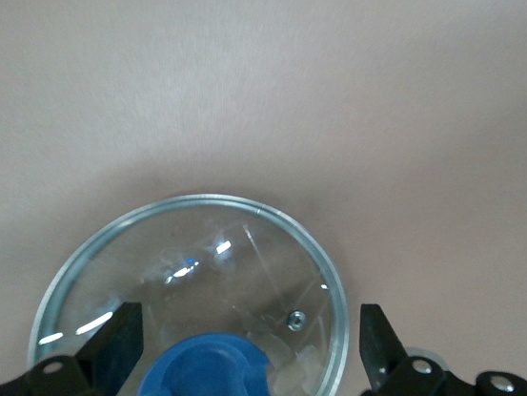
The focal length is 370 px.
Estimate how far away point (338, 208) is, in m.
0.221
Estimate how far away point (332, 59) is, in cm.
21.6
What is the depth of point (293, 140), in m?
0.213
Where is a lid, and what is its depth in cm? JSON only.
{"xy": [212, 262], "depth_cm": 20.3}
